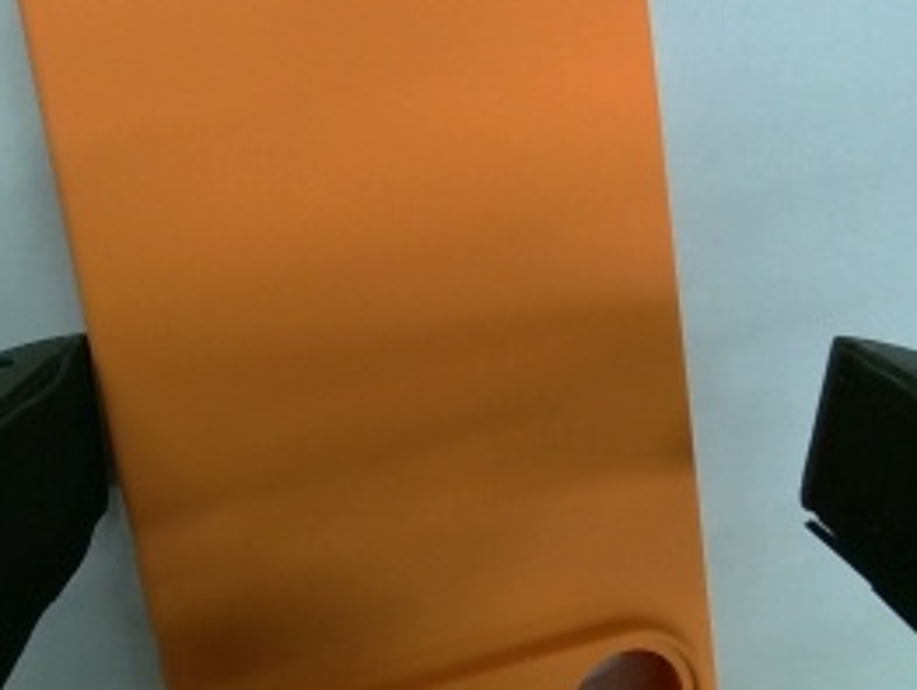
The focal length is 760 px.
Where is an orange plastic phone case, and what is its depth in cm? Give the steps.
Location: (351, 120)
Edges: (107, 393), (678, 336)
Apparent size = sqrt((678 - 107)^2 + (393 - 336)^2) = 574 px
Real size ≈ 7.4 cm
Distance from the camera = focal length * real size / apparent size = 760 * 7.4 / 574 = 9.8 cm
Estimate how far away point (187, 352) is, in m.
0.090
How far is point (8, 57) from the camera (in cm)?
9.1
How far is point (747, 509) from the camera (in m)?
0.123
